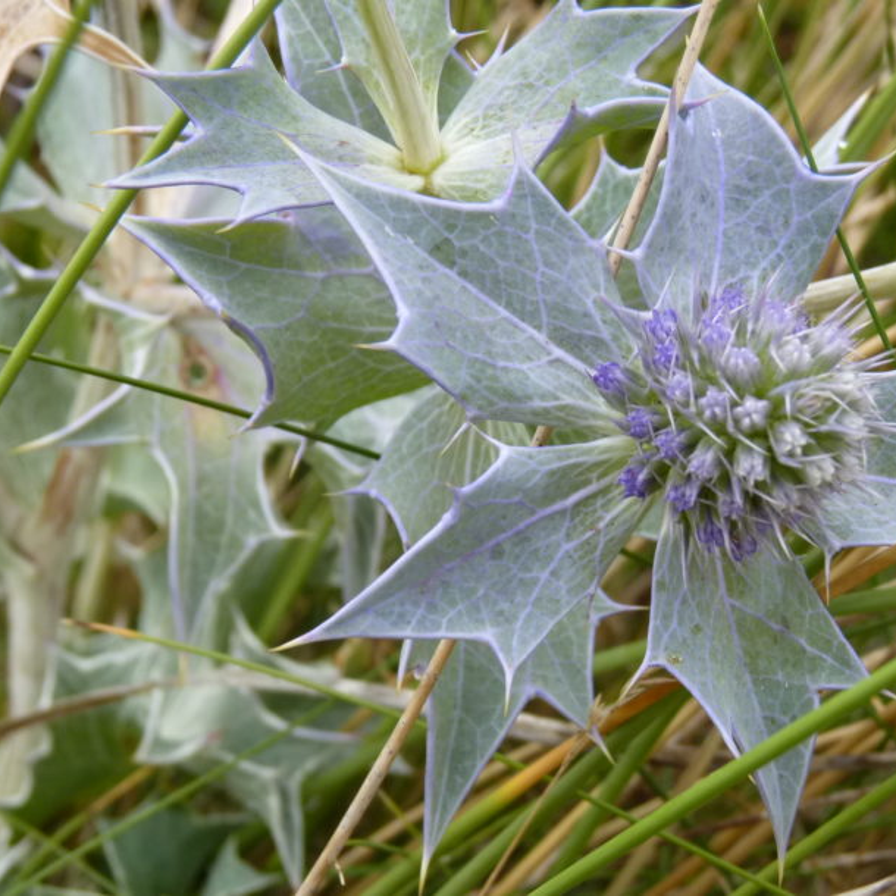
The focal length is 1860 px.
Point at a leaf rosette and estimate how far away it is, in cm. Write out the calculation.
Pixel: (642, 439)
Opposite edges: (701, 69), (777, 833)
Size in the image = sqrt((777 - 701)^2 + (833 - 69)^2) = 768 px
Actual size: about 7.8 cm
Depth = focal length * actual size / size in the image = 1860 * 7.8 / 768 = 18.9 cm
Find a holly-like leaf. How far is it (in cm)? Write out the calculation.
Pixel: (504, 555)
Opposite edges: (295, 641), (630, 450)
Size in the image = sqrt((630 - 295)^2 + (641 - 450)^2) = 386 px
Actual size: about 3.8 cm
Depth = focal length * actual size / size in the image = 1860 * 3.8 / 386 = 18.3 cm
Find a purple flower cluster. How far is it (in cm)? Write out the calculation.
Pixel: (742, 416)
Opposite edges: (601, 392), (880, 425)
Size in the image = sqrt((880 - 601)^2 + (425 - 392)^2) = 281 px
Actual size: about 2.8 cm
Depth = focal length * actual size / size in the image = 1860 * 2.8 / 281 = 18.5 cm
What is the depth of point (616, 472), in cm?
19.5
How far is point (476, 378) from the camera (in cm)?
18.5
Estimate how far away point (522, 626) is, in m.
0.19
